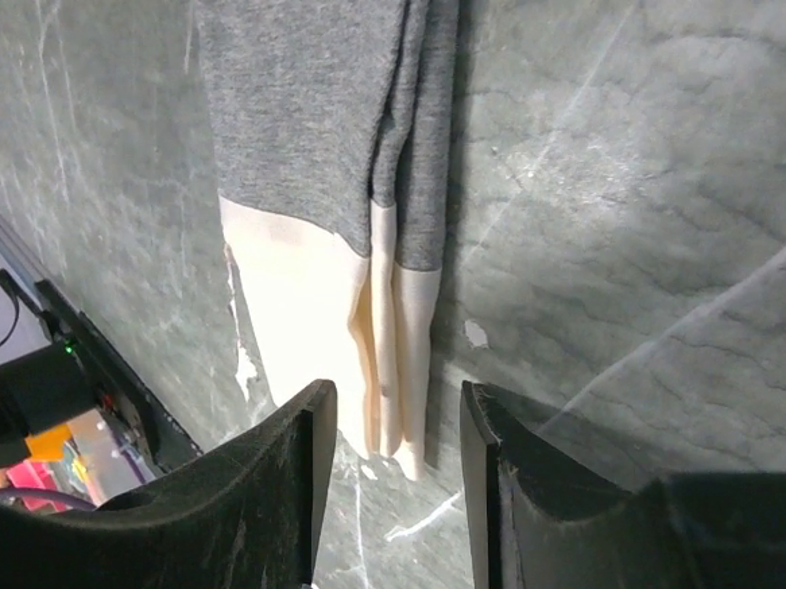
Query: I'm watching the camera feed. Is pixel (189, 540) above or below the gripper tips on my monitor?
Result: below
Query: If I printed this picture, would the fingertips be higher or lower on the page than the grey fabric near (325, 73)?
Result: lower
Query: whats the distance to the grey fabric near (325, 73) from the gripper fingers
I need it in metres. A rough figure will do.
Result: 0.08 meters
